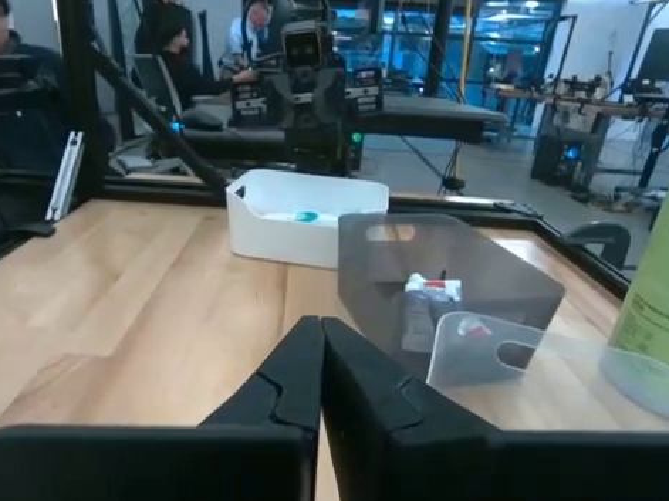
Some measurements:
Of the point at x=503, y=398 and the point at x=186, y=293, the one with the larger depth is the point at x=186, y=293.
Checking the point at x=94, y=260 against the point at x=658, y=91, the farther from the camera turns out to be the point at x=658, y=91.
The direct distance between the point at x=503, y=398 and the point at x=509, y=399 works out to 0.004 m.
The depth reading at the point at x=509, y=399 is 0.376 m.
